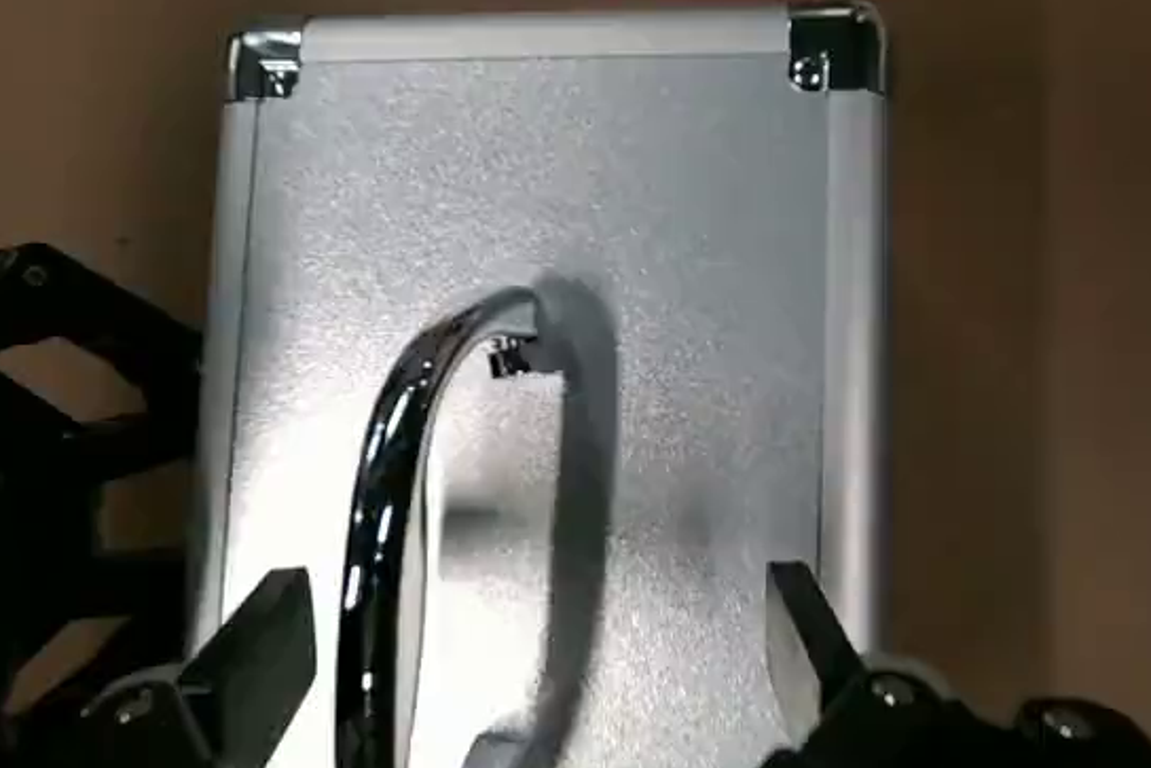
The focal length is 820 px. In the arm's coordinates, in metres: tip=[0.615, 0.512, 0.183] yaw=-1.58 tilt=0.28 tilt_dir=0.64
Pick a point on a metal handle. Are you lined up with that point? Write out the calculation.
Metal handle: pixel (398, 519)
Going straight down, the gripper lands at: (565, 556)
Gap right in the image ≈ -0.018 m
Gap up in the image ≈ 0.015 m
Image right, in the arm's axes = (cos(yaw), sin(yaw)) = (cos(-1.58), sin(-1.58)) = (-0.009, -1.000)
Image up, in the arm's axes = (-sin(yaw), cos(yaw)) = (1.000, -0.009)
Move = gap right × image right + gap up × image up = -0.018 × (-0.009, -1.000) + 0.015 × (1.000, -0.009) = (0.015, 0.018) m
Goal = tip + move = (0.615, 0.512) + (0.015, 0.018) = (0.630, 0.530) m
Length of the move = √(0.015² + 0.018²) = 0.023 m
Lined up (within 0.02 m)? 0.023 ≥ 0.02, so no
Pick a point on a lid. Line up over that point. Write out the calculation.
Lid: pixel (549, 373)
Going straight down, the gripper lands at: (565, 556)
Gap right in the image ≈ -0.003 m
Gap up in the image ≈ 0.039 m
Image right, in the arm's axes = (cos(yaw), sin(yaw)) = (cos(-1.58), sin(-1.58)) = (-0.009, -1.000)
Image up, in the arm's axes = (-sin(yaw), cos(yaw)) = (1.000, -0.009)
Move = gap right × image right + gap up × image up = -0.003 × (-0.009, -1.000) + 0.039 × (1.000, -0.009) = (0.039, 0.003) m
Goal = tip + move = (0.615, 0.512) + (0.039, 0.003) = (0.654, 0.515) m
Length of the move = √(0.039² + 0.003²) = 0.039 m
Lined up to begin with (within 0.02 m)? 0.039 ≥ 0.02, so no
